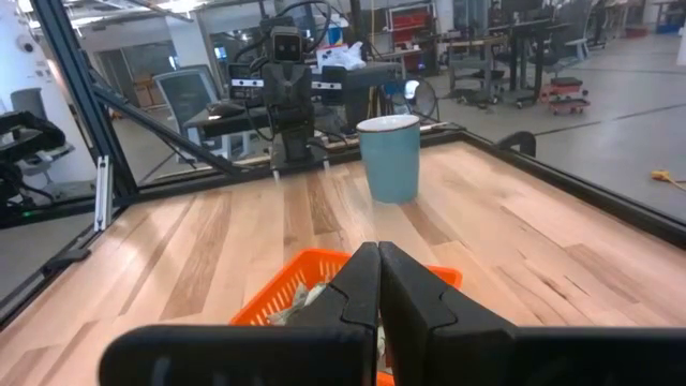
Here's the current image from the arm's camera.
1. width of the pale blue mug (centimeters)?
Approximately 8.3 cm.
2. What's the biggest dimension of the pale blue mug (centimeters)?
Estimated 13.1 cm.
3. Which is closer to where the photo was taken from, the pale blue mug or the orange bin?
The orange bin is nearer the lens.
